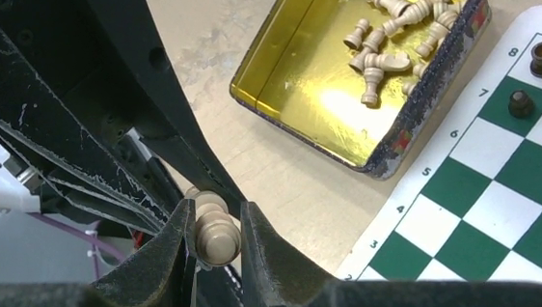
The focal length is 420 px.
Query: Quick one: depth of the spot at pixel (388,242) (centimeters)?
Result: 35.8 cm
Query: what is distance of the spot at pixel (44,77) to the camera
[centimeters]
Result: 14.5 cm
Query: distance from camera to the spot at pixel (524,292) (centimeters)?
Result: 3.6 cm
